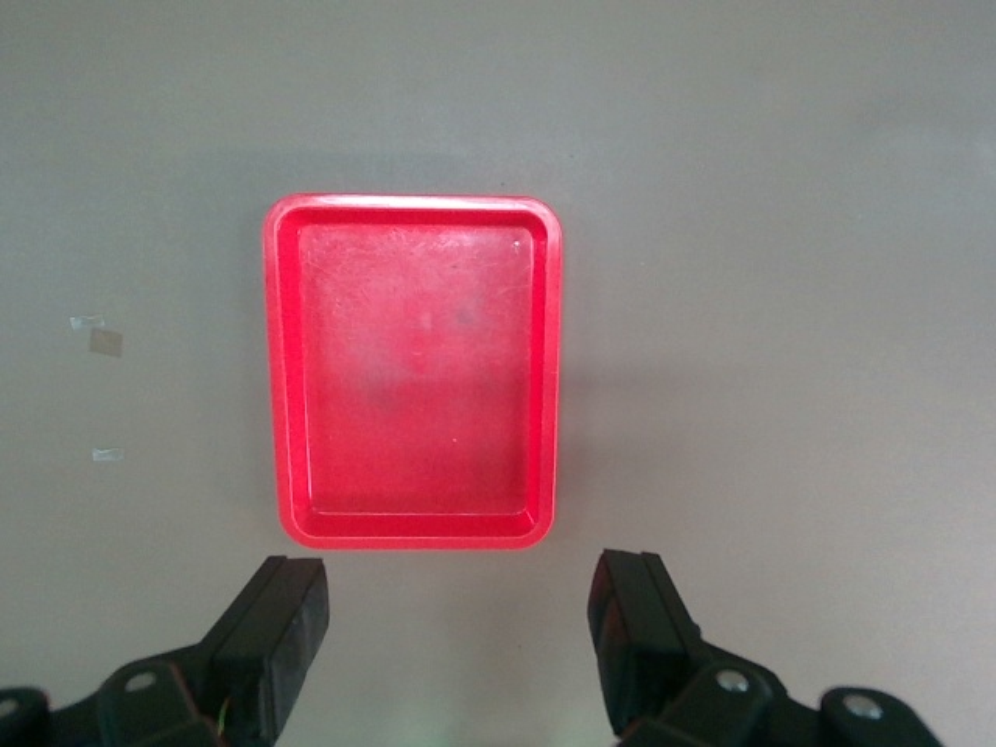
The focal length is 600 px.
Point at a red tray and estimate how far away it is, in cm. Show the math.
Position in the image: (413, 307)
Edges: (407, 547), (413, 196)
Apparent size = sqrt((413 - 407)^2 + (547 - 196)^2) = 351 px
True size: about 32.8 cm
Distance from the camera = focal length * true size / apparent size = 600 * 32.8 / 351 = 56.1 cm
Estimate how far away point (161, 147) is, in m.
0.538
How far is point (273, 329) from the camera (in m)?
0.544
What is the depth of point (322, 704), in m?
0.648
